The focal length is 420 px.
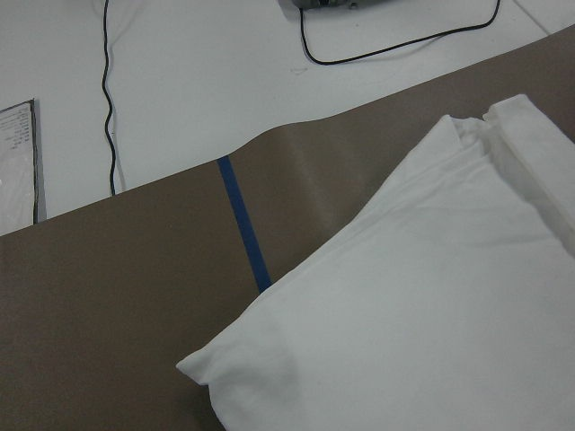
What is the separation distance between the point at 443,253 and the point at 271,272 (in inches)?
4.70

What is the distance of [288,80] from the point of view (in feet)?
1.74

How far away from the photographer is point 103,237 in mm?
331

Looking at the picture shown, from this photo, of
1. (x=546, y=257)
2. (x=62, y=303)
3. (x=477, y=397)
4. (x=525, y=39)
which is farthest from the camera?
(x=525, y=39)

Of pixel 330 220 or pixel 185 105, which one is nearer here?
pixel 330 220

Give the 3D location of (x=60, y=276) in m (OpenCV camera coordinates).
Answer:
(-0.174, 0.045, 0.320)

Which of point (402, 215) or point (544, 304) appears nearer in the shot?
point (544, 304)

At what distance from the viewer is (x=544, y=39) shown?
0.36 meters

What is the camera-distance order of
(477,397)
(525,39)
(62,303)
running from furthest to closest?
1. (525,39)
2. (62,303)
3. (477,397)

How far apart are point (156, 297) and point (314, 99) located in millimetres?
316

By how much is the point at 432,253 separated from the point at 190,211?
0.605ft

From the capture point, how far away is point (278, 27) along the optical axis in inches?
22.74

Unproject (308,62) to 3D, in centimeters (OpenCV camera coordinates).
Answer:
(2.7, -20.1, 53.9)

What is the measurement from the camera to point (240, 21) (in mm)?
594

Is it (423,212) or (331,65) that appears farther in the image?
(331,65)

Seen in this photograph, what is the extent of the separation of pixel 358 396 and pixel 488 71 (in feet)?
0.93

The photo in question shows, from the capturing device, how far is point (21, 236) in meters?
0.34

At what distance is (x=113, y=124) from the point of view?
53.6 centimetres

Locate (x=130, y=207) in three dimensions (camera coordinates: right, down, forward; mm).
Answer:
(-128, -8, 340)

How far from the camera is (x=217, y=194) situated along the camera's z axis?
33.4 cm

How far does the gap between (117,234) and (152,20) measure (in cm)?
43.1

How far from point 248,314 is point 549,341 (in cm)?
18.3

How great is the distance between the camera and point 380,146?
334 millimetres
